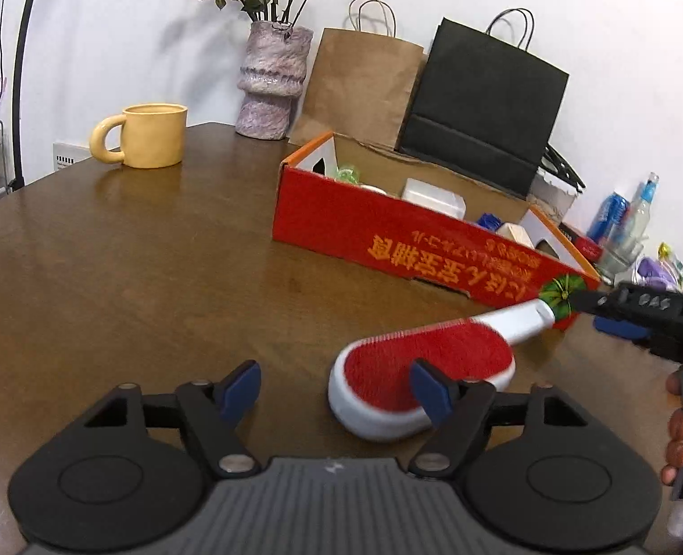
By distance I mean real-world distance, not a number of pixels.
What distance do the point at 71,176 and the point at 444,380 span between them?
0.464m

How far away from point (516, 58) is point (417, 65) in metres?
0.184

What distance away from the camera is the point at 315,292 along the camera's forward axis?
9.71 inches

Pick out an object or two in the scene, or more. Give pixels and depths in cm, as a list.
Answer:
- brown paper bag (360,83): 55.1 cm
- yellow mug (152,135): 34.7 cm
- red cardboard box (382,236): 27.4 cm
- black paper bag (486,101): 47.9 cm

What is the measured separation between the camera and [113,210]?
0.271 meters

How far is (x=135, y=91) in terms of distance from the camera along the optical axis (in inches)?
27.21

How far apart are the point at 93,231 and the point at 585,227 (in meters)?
0.897

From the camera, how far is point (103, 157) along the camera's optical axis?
0.328 metres

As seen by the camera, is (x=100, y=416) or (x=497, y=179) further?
(x=497, y=179)

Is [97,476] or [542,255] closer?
[97,476]

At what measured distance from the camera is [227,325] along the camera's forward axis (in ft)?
0.646

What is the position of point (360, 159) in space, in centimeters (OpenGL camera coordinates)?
(2.7, 16.6, -45.3)

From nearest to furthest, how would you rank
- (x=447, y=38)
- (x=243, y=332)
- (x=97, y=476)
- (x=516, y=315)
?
(x=97, y=476)
(x=243, y=332)
(x=516, y=315)
(x=447, y=38)

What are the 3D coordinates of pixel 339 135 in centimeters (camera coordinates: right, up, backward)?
(-0.2, 20.0, -44.1)

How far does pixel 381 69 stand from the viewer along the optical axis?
53.1 centimetres

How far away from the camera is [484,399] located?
0.086 meters

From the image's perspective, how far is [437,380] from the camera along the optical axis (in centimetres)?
11.4

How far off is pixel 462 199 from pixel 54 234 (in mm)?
479
